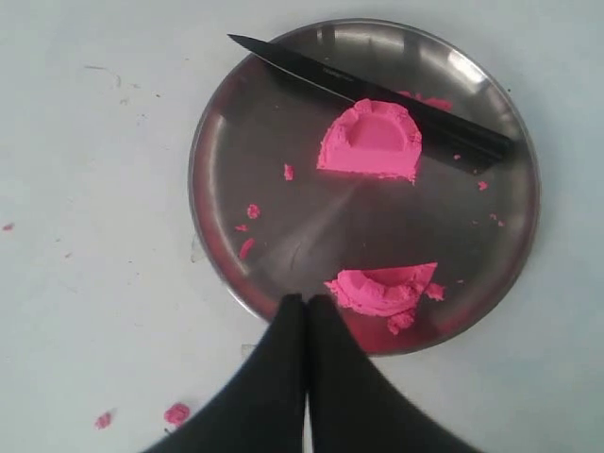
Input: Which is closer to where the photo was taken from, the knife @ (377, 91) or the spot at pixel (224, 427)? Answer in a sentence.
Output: Out of the knife @ (377, 91) and the spot at pixel (224, 427), closest to the camera is the spot at pixel (224, 427).
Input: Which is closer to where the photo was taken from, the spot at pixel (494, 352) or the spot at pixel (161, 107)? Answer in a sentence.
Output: Out of the spot at pixel (494, 352) and the spot at pixel (161, 107), closest to the camera is the spot at pixel (494, 352).
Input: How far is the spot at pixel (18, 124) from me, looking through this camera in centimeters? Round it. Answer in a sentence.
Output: The camera depth at the spot at pixel (18, 124) is 36 centimetres.
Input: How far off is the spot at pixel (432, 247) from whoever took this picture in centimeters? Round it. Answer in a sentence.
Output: The spot at pixel (432, 247) is at a depth of 35 centimetres.
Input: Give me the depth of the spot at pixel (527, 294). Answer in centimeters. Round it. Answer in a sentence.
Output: The camera is separated from the spot at pixel (527, 294) by 34 centimetres.
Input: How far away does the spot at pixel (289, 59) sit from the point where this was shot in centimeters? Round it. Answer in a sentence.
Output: Relative to the camera, the spot at pixel (289, 59) sits at a depth of 37 centimetres.
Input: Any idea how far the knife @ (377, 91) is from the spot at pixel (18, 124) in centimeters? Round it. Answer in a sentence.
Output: The 3D distance between the knife @ (377, 91) and the spot at pixel (18, 124) comes to 28 centimetres.
